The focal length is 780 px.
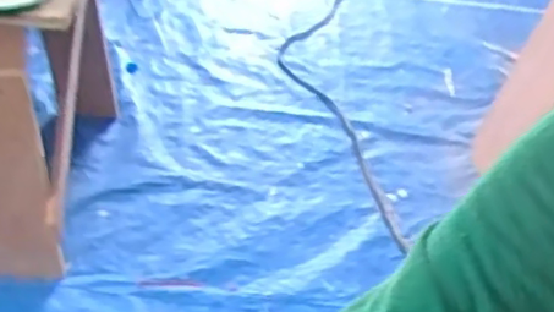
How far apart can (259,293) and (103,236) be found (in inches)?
13.46

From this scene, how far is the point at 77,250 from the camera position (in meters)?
1.50

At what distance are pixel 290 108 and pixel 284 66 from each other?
0.20 meters

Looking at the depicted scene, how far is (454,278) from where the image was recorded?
1.168 ft

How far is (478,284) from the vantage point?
0.35 meters

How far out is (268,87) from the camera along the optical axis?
2023 millimetres

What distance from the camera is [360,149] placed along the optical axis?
1.88 metres

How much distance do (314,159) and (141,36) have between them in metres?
0.65

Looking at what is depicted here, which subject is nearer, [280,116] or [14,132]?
[14,132]

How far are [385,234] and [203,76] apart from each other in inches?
27.82

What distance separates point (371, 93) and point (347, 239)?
2.176 feet

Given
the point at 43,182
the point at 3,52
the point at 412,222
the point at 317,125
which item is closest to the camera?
the point at 3,52

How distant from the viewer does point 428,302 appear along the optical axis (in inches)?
13.88

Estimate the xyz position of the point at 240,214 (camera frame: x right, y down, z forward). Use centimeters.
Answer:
(-7.7, 12.3, 163.2)

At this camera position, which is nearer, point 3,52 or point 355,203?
point 3,52

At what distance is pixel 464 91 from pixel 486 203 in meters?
1.92

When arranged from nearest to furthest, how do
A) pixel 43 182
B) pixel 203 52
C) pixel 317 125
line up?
pixel 43 182 → pixel 317 125 → pixel 203 52

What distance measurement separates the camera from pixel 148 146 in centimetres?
177.2

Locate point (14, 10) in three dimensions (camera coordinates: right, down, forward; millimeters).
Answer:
(-363, -201, 1075)

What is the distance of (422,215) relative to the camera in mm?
1710

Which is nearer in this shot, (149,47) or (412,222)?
(412,222)

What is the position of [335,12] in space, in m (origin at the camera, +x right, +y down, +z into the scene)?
(0.188, -0.459, 2.518)

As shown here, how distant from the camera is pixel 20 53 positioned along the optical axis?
1144 mm
